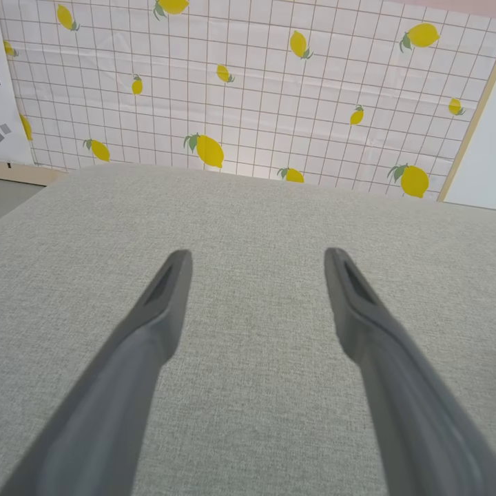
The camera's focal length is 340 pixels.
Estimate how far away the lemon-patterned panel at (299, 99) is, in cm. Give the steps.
Actual size ≈ 124.2 cm
Edge pixels: (17, 99), (483, 99)
Size in the image = 483 - 17 = 466 px
Depth = focal length * actual size / size in the image = 340 * 124.2 / 466 = 90.6 cm
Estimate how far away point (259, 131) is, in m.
0.915
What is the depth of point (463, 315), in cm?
26.4
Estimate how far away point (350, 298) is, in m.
0.093
